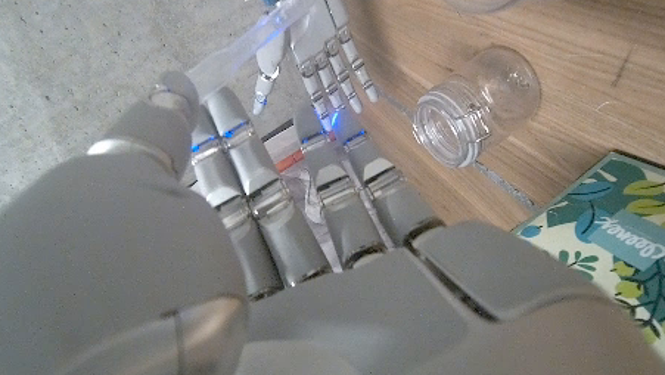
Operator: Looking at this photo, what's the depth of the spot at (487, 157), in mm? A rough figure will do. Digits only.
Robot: 439
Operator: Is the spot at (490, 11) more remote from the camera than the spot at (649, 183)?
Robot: no
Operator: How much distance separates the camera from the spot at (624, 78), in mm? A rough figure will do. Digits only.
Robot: 251
